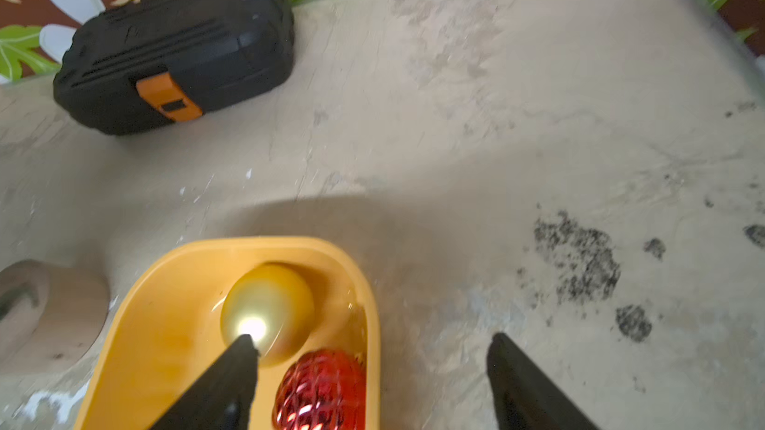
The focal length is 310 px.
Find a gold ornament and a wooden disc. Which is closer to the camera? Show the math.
Gold ornament: pixel (267, 306), depth: about 18.4 cm
Wooden disc: pixel (35, 316), depth: about 22.3 cm
Compare the depths: 18.4 < 22.3
Closer: gold ornament
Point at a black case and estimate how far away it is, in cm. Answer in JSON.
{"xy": [173, 51], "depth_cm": 30.0}
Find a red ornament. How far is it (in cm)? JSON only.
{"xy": [319, 394], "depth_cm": 16.0}
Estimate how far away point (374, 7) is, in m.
0.372
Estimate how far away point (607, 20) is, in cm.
28.9
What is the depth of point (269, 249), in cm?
19.0
